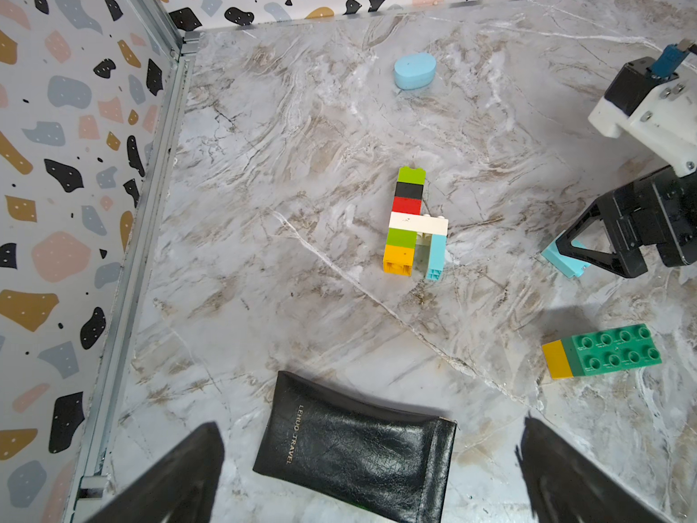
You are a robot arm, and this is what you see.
Is the black leather pouch more than 40 centimetres distant from the gripper fingertips along a straight line? Write 1 for yes and 0 for no. -> 0
Going sideways, which direction moves the gripper away from the light blue brick @ x=439, y=240: right or left? -> Left.
